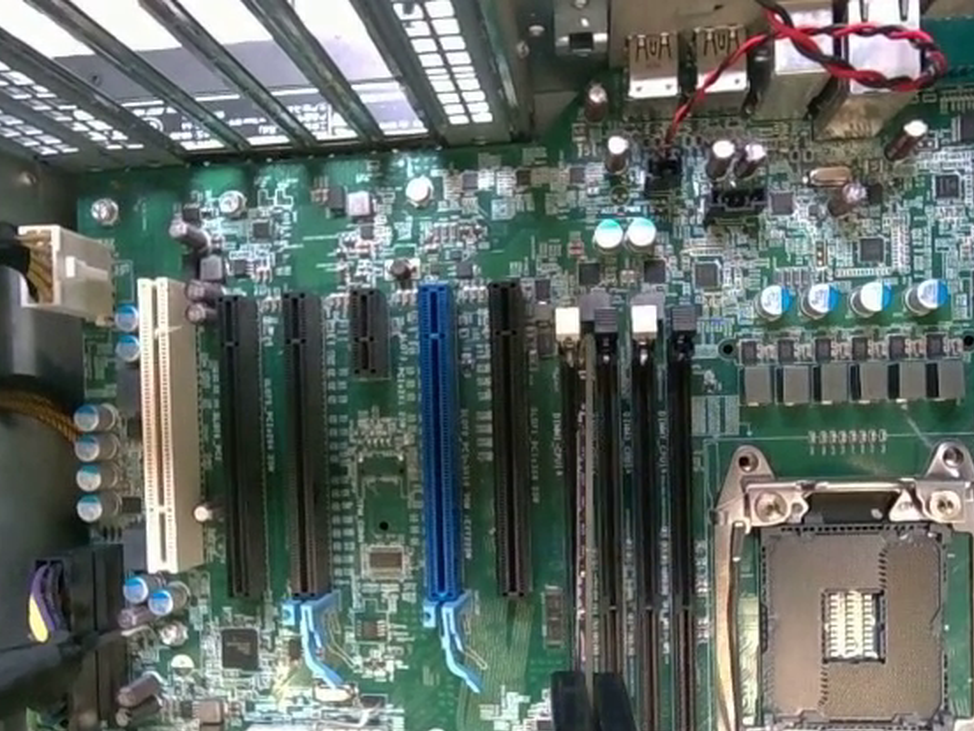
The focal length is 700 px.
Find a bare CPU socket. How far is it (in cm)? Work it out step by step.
Position in the image: (853, 618)
Endpoints: (853, 527), (853, 726)
Apparent size = 726 - 527 = 199 px
True size ≈ 5.7 cm
Depth = focal length · true size / apparent size = 700 · 5.7 / 199 = 20.1 cm
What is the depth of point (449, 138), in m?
0.202
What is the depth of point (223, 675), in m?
0.216
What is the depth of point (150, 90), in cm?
17.0
